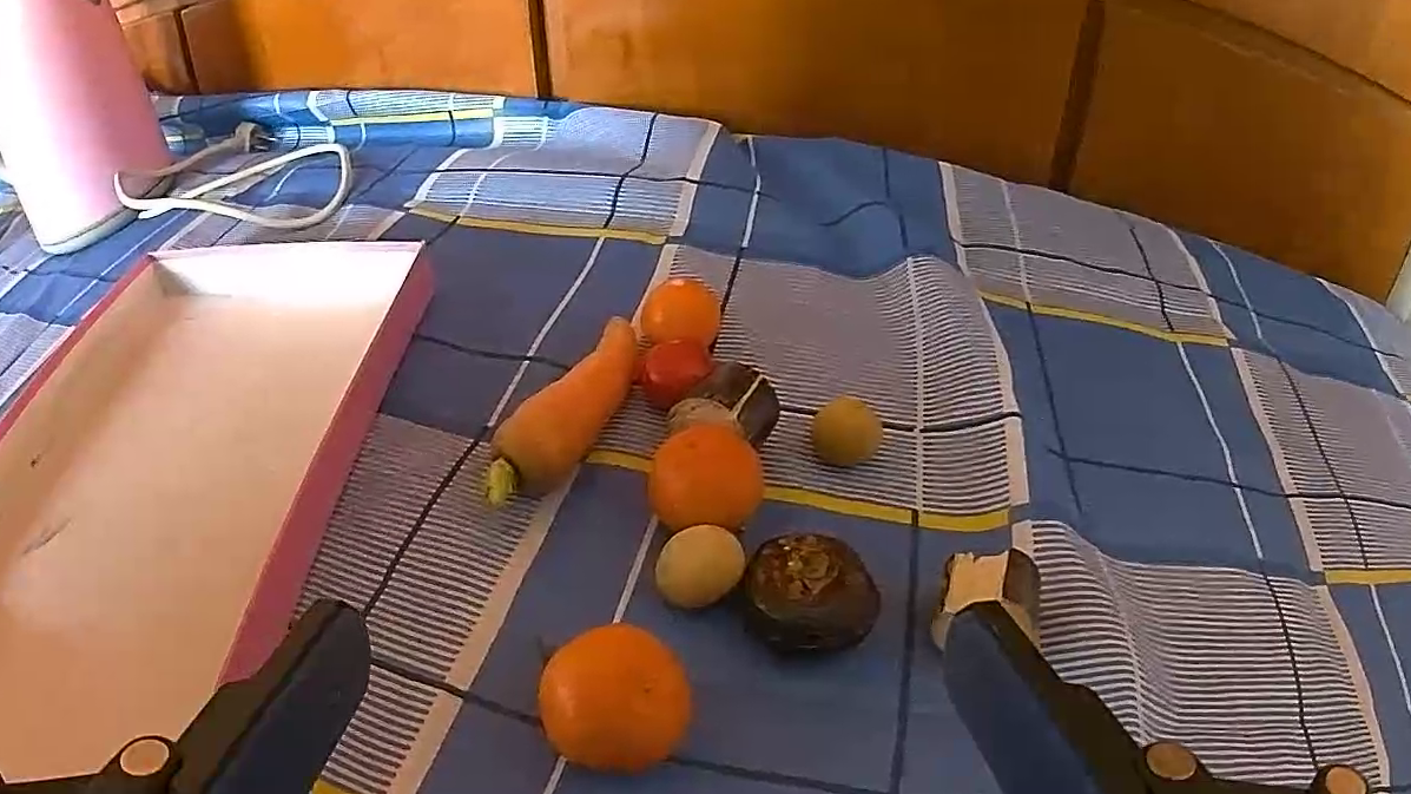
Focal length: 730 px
Sweeping upward from the bottom border of the picture, would the carrot be reached before the dark round fruit seen at (811, 598)? no
If I tell a helper to swap the dark round fruit seen at (811, 598) with the carrot, in which direction would they carry the carrot across the image, right or left? right
If the photo were rotated 90 degrees counterclockwise, would the carrot appear below or above the dark round fruit seen at (811, 598)? below
